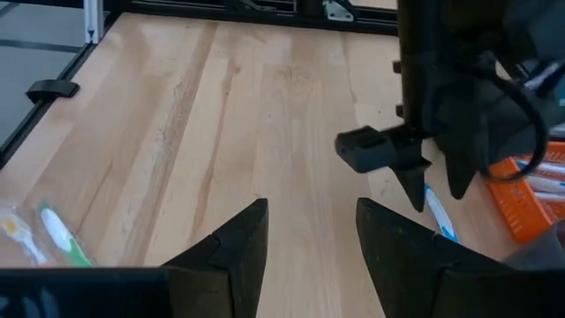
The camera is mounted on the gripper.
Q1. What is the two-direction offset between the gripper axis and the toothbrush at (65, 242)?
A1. Left: 8.7 inches and down: 4.5 inches

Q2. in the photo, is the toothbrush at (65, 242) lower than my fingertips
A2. Yes

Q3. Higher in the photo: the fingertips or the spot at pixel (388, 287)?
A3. The fingertips

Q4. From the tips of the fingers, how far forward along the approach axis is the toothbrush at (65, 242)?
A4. 5.1 inches

